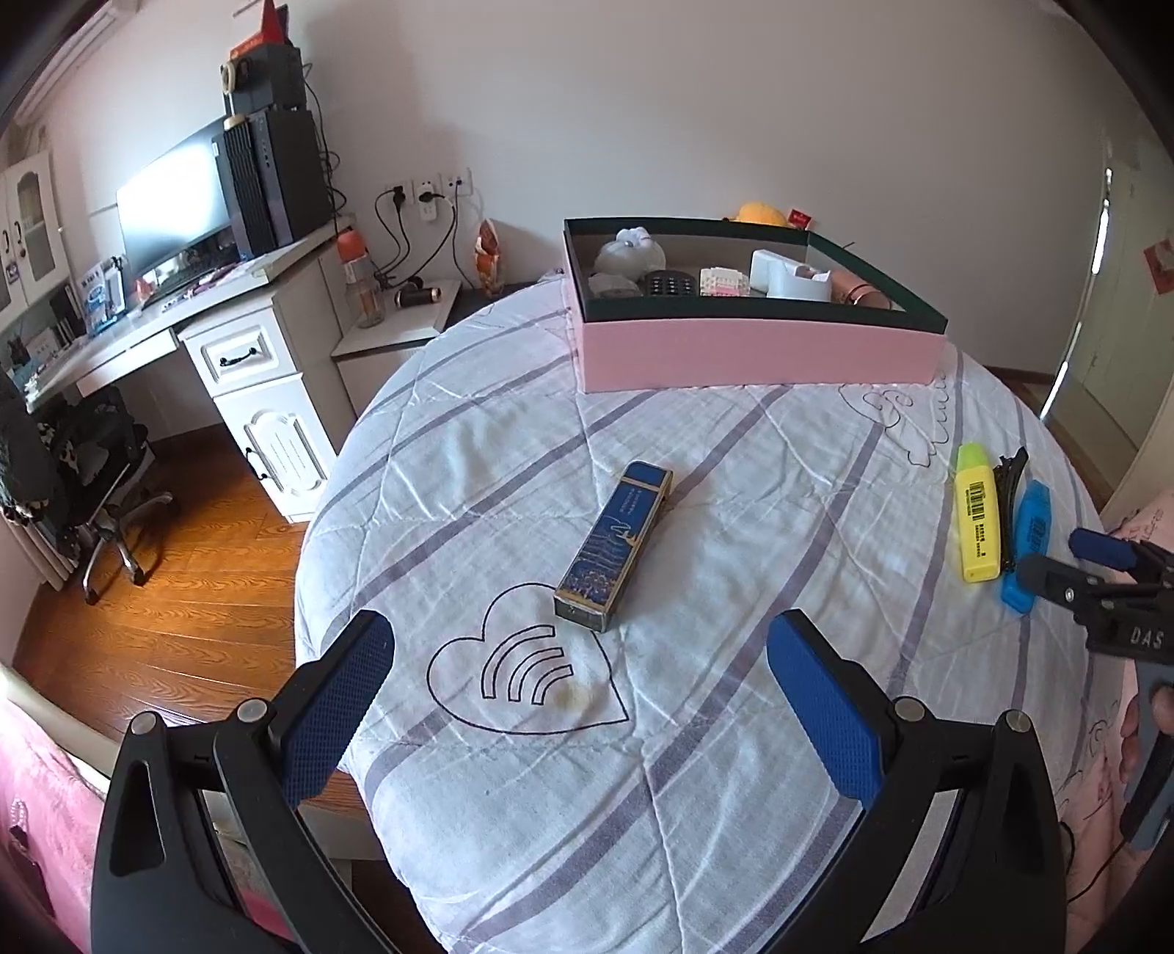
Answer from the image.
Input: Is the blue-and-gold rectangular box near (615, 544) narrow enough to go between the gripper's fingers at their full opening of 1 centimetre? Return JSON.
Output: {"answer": false}
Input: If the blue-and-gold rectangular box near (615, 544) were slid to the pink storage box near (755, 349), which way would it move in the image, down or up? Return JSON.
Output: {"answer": "up"}
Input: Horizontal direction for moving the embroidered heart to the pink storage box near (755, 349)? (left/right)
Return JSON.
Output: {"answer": "right"}
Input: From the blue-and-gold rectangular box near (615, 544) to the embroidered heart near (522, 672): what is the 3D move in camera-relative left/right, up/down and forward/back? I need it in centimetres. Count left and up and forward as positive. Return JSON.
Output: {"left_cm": 3, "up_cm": -4, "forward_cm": -2}
